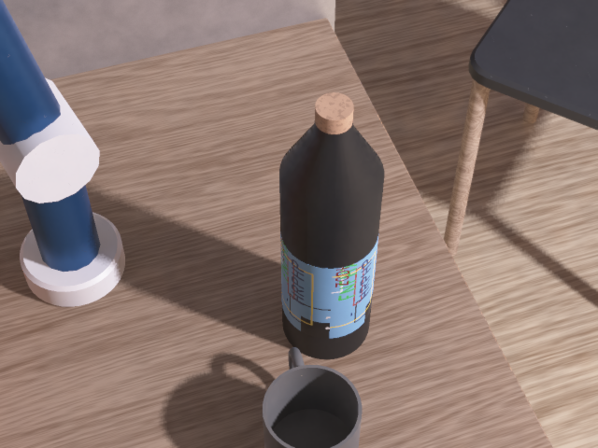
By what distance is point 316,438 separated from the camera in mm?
973

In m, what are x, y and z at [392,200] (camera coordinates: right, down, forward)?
(0.104, -0.026, 1.154)

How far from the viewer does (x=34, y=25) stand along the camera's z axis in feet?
3.94

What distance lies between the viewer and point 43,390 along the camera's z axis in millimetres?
1008

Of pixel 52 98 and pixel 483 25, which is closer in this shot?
pixel 52 98

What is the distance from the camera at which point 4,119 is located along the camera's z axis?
34.17 inches

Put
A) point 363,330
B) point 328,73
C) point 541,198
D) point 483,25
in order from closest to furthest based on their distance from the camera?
point 363,330, point 328,73, point 541,198, point 483,25

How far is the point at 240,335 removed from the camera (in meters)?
1.05

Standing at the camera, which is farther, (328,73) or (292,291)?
(328,73)

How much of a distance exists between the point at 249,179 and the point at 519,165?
3.196ft

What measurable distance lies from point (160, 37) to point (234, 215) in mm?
274

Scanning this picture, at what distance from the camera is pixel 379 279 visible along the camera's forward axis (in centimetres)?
108.9

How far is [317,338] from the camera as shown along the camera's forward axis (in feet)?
3.28

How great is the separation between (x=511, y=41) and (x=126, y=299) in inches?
30.58

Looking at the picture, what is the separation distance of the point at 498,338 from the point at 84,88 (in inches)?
34.22

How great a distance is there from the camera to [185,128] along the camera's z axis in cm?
122.0

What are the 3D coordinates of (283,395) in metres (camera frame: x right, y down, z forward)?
(-0.014, 0.156, 0.951)

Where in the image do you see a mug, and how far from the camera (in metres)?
[311, 408], 0.991 metres
